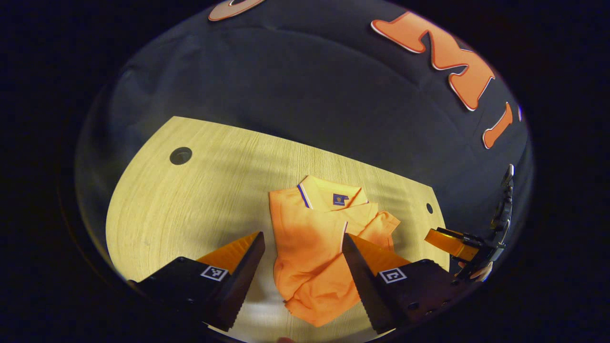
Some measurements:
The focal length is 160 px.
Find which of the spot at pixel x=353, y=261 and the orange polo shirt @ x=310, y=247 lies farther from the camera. The orange polo shirt @ x=310, y=247 sits farther back.
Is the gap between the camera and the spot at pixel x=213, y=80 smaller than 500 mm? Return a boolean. True
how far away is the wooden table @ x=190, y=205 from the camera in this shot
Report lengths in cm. I'd say 21.4 cm.
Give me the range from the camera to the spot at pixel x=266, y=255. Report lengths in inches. I'd estimate 8.4 in.
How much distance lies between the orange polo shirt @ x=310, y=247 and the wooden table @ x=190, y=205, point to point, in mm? About 230 mm apart.
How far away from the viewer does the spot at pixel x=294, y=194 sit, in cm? Estimated at 29.9 cm.
